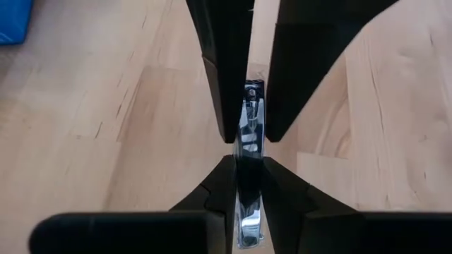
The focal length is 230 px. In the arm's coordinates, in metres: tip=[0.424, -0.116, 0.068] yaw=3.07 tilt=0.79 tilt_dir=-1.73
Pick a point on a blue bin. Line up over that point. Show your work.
Blue bin: at (16, 30)
Going straight down, the gripper lands at: (249, 169)
Error right in the image ≈ -0.185 m
Error up in the image ≈ 0.127 m
Image right, in the arm's axes = (cos(yaw), sin(yaw)) = (cos(3.07), sin(3.07)) = (-0.997, 0.072)
Image up, in the arm's axes = (-sin(yaw), cos(yaw)) = (-0.072, -0.997)
Move = error right × image right + error up × image up = -0.185 × (-0.997, 0.072) + 0.127 × (-0.072, -0.997) = (0.175, -0.140) m
Goal = tip + move = (0.424, -0.116) + (0.175, -0.140) = (0.599, -0.256) m
Distance to move = √(0.175² + (-0.140)²) = 0.224 m
Lined up already (within 0.02 m)? 0.224 ≥ 0.02, so no
